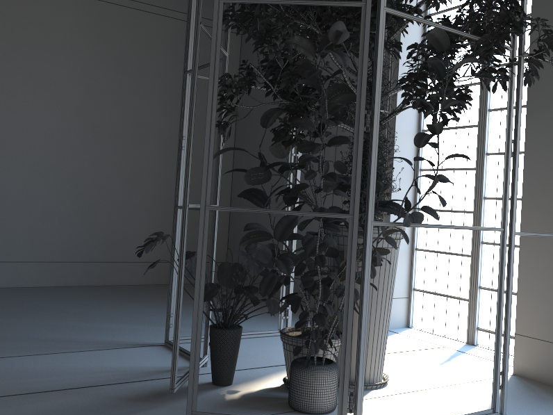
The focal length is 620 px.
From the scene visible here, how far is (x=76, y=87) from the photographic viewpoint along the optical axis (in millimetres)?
8069

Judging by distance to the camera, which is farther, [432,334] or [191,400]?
[432,334]

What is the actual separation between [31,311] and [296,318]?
8.83 feet

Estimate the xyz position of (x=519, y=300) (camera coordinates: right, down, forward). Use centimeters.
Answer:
(190, 73, 475)

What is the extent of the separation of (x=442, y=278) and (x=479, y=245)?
2.00 feet

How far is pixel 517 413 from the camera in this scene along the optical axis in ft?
12.5

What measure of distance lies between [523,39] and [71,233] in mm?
6196

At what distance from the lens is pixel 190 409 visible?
10.6 ft

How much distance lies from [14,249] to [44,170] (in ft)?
3.40

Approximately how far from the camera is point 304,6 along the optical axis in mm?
3784

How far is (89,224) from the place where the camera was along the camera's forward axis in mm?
8225

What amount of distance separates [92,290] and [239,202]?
2406 mm

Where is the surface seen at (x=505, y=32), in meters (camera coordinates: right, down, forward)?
(1.33, -1.02, 3.49)

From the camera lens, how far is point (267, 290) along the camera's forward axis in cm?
333

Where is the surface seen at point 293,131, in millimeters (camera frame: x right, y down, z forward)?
(107, -479, 3846)

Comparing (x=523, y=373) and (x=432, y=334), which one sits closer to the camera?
(x=523, y=373)

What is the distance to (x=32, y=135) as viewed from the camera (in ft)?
25.6

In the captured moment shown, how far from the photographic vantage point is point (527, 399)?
4.12 m

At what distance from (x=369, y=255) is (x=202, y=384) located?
1.62 metres

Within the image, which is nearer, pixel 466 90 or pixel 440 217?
pixel 466 90

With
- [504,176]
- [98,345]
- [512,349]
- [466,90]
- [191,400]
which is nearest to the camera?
[191,400]

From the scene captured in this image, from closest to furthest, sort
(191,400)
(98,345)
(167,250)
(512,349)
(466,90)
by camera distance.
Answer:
(191,400), (466,90), (98,345), (512,349), (167,250)

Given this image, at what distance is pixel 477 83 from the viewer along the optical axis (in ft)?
19.3
